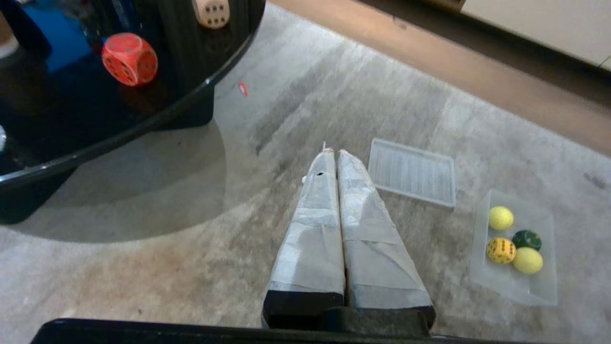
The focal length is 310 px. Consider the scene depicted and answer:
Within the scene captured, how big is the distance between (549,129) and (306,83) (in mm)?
933

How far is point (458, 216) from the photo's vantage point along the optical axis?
891 millimetres

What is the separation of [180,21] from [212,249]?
1.657 ft

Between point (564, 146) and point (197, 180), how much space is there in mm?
1273

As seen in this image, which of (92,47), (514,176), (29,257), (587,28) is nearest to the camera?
(92,47)

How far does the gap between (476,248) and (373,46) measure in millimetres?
905

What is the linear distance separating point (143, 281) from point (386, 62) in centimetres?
114.1

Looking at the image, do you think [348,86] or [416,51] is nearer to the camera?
[348,86]

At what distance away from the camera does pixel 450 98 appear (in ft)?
3.867

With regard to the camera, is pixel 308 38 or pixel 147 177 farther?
pixel 308 38

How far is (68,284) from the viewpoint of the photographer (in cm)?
67.8

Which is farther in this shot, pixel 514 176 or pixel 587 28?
pixel 587 28

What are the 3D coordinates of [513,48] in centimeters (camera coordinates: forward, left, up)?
(144.2, -98.1, 61.0)

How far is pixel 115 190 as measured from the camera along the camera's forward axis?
81.3 centimetres

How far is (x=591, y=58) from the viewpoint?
1.225 m

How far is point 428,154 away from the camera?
3.279ft

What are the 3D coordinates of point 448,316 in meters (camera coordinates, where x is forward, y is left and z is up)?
(0.738, -0.343, -0.337)

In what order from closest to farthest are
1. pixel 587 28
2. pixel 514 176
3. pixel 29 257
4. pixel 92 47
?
pixel 92 47
pixel 29 257
pixel 514 176
pixel 587 28

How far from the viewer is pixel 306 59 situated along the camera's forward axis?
1.197 m

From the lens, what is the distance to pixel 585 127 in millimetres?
1186

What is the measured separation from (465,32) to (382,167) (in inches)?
39.21

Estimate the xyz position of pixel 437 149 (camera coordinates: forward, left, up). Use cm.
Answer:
(102.1, -43.4, 9.0)

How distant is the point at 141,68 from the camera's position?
39.8 cm
